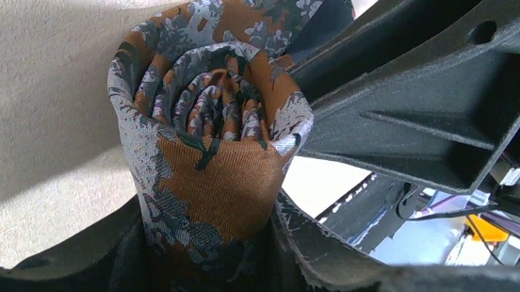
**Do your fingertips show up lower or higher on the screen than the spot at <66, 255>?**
higher

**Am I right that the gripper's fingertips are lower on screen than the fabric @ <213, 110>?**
yes

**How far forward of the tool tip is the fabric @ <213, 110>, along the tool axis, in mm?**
about 8 millimetres

